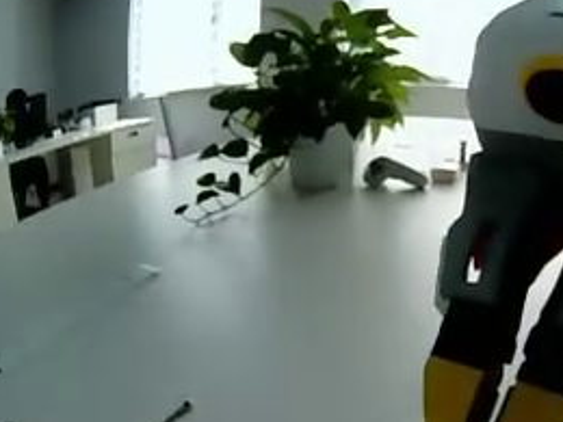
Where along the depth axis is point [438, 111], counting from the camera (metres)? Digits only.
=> 2.33
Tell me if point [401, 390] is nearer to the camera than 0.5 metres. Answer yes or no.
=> Yes.
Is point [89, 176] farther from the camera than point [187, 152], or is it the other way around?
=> point [89, 176]
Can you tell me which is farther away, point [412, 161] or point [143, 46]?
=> point [143, 46]
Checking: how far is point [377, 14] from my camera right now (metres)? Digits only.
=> 0.75
